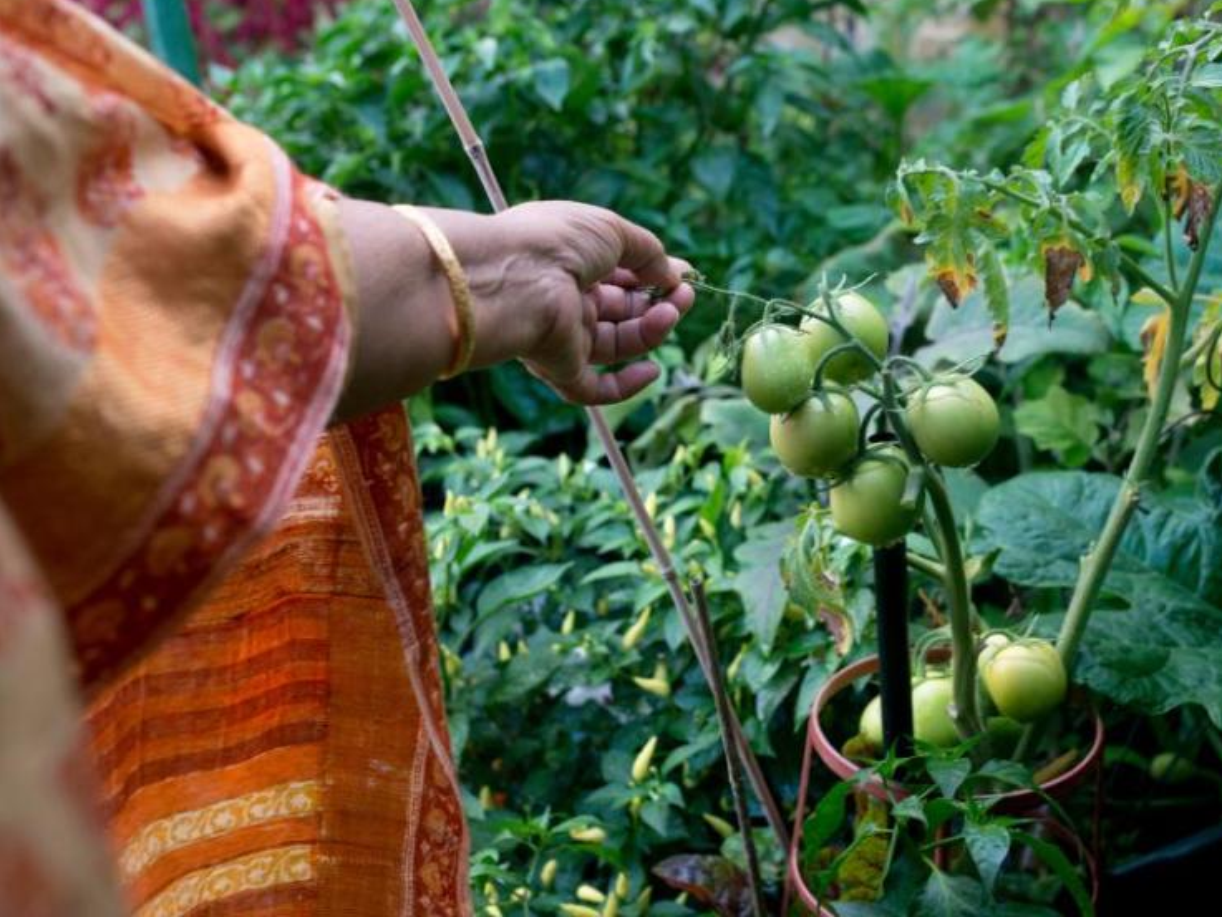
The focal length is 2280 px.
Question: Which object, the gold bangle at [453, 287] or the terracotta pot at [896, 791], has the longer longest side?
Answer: terracotta pot

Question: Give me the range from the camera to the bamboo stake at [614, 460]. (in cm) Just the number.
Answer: 122.7

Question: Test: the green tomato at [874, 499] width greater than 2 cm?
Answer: yep

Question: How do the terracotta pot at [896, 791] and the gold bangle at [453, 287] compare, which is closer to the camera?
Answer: gold bangle

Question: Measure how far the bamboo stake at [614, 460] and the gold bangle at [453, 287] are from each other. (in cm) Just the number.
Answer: 18.7

